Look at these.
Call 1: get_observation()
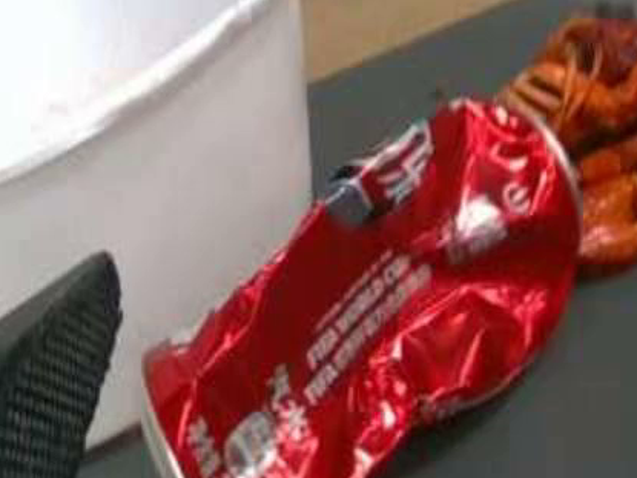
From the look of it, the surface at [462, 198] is 20.5 cm from the camera.
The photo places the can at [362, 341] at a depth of 19.3 cm.
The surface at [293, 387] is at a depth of 18.3 cm.
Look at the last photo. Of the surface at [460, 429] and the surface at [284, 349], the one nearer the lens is the surface at [284, 349].
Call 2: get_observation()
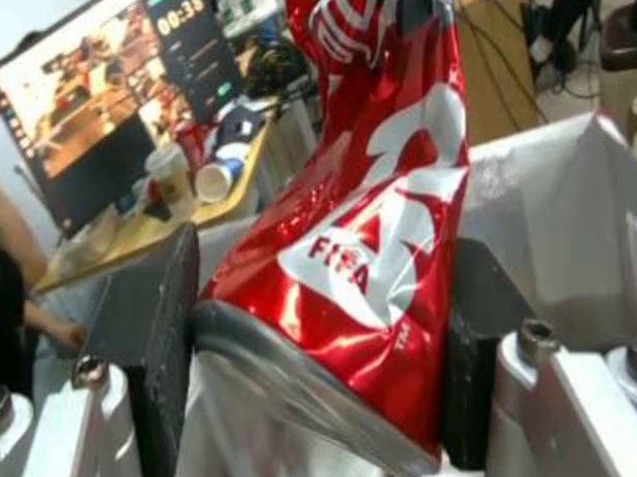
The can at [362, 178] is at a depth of 10.1 cm.
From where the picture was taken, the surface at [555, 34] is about 244.2 cm away.
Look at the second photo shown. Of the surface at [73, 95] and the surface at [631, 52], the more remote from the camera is the surface at [631, 52].
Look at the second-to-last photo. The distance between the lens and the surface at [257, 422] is 17.7 cm.
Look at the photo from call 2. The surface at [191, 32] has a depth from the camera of 134.2 cm.
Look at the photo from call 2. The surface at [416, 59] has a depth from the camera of 9.7 cm.
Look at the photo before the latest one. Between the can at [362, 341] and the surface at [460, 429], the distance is 4.7 cm.
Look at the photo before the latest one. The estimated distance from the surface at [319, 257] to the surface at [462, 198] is 4.5 cm.
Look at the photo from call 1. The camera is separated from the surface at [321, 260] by 18.8 cm.
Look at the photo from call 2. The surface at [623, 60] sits 149.3 cm from the camera.
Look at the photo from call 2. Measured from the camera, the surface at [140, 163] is 126.1 cm away.
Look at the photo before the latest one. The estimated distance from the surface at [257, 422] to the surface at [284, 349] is 1.4 cm.
